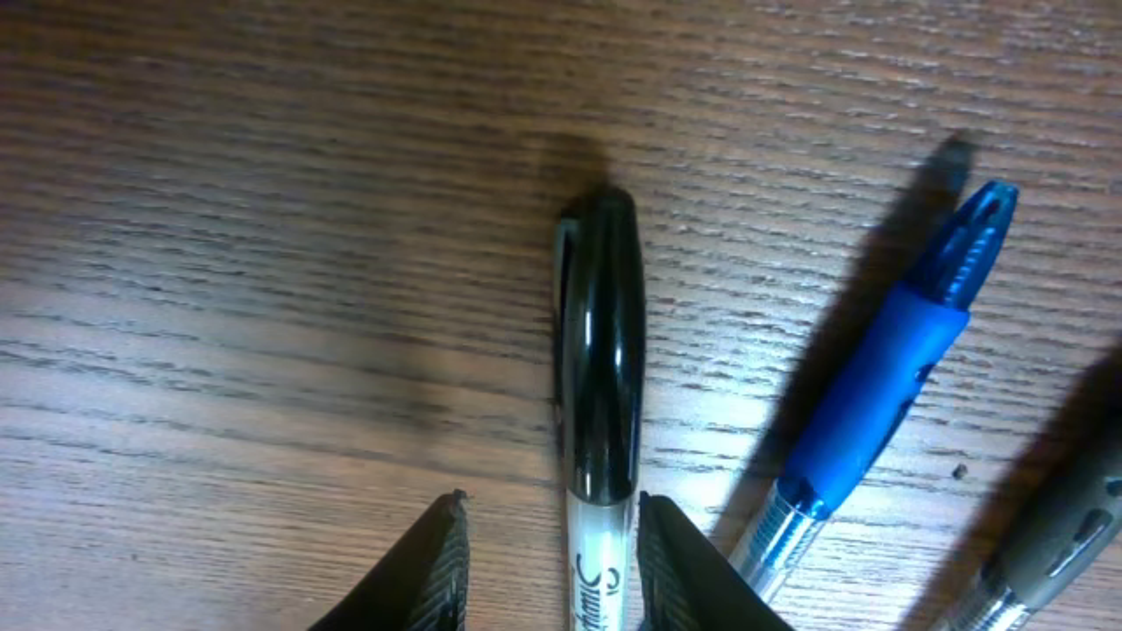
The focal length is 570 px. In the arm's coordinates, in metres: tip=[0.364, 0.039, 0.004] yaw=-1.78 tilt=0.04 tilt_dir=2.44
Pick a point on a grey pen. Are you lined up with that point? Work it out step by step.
Grey pen: at (1065, 526)
Going straight down, the gripper lands at: (555, 498)
Error right in the picture ≈ 0.090 m
Error up in the picture ≈ -0.004 m
Picture right, in the arm's axes = (cos(yaw), sin(yaw)) = (cos(-1.78), sin(-1.78)) = (-0.208, -0.978)
Picture up, in the arm's axes = (-sin(yaw), cos(yaw)) = (0.978, -0.208)
Move = error right × picture right + error up × picture up = 0.090 × (-0.208, -0.978) + (-0.004) × (0.978, -0.208) = (-0.023, -0.087) m
Goal = tip + move = (0.364, 0.039) + (-0.023, -0.087) = (0.341, -0.048) m
Length of the move = √((-0.023)² + (-0.087)²) = 0.090 m
Lined up (within 0.02 m)? 0.090 ≥ 0.02, so no
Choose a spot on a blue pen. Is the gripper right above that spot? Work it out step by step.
Blue pen: at (921, 321)
Going straight down, the gripper lands at: (555, 498)
Error right in the picture ≈ 0.053 m
Error up in the picture ≈ 0.036 m
Picture right, in the arm's axes = (cos(yaw), sin(yaw)) = (cos(-1.78), sin(-1.78)) = (-0.208, -0.978)
Picture up, in the arm's axes = (-sin(yaw), cos(yaw)) = (0.978, -0.208)
Move = error right × picture right + error up × picture up = 0.053 × (-0.208, -0.978) + 0.036 × (0.978, -0.208) = (0.024, -0.059) m
Goal = tip + move = (0.364, 0.039) + (0.024, -0.059) = (0.388, -0.020) m
Length of the move = √(0.024² + (-0.059)²) = 0.064 m
Lined up (within 0.02 m)? 0.064 ≥ 0.02, so no
